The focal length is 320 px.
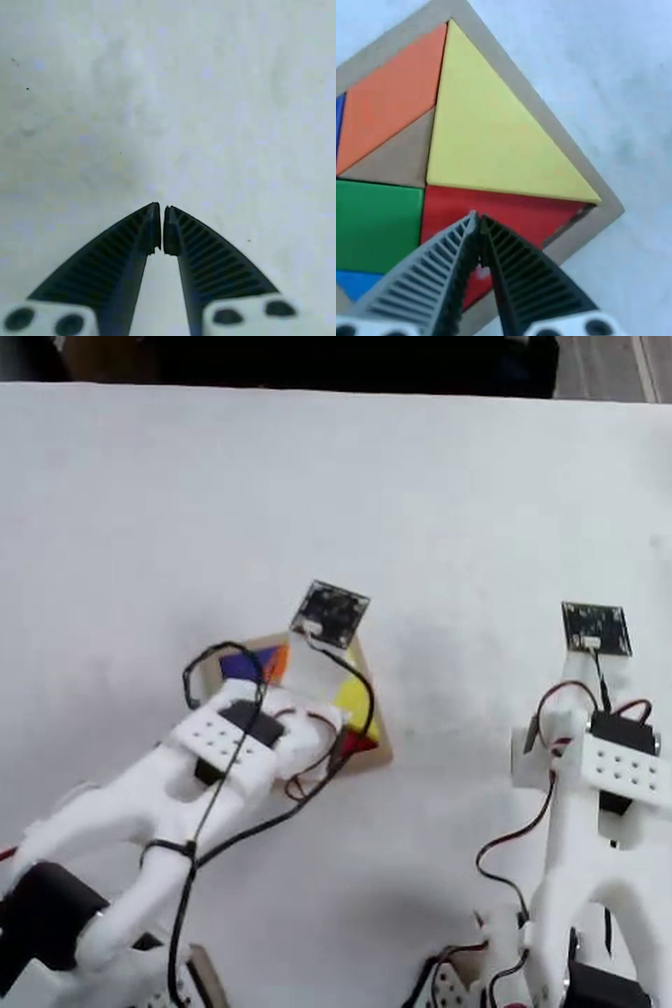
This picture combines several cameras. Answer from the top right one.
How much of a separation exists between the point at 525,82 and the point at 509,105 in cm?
1.1

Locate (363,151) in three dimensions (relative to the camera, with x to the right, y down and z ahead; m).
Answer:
(-0.055, -0.007, 0.124)

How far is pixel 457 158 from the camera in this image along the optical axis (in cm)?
12.7

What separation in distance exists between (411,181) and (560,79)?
0.237ft

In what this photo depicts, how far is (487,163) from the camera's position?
12.9 centimetres

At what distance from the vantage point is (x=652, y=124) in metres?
0.133

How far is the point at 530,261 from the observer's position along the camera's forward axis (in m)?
0.104

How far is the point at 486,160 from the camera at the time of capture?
0.129 metres

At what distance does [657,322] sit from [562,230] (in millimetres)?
61

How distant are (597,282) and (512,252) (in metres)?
0.051

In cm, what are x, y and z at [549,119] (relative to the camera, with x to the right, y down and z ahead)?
(1.8, -2.0, 12.9)

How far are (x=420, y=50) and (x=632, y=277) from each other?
12.9 cm

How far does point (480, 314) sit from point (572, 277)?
1.65 inches

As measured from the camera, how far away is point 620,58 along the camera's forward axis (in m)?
0.129

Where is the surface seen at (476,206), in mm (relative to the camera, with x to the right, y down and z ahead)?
(-11, 16, 130)

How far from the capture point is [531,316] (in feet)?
0.283

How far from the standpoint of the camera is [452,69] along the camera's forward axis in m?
0.125

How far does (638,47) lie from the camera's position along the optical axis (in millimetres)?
129
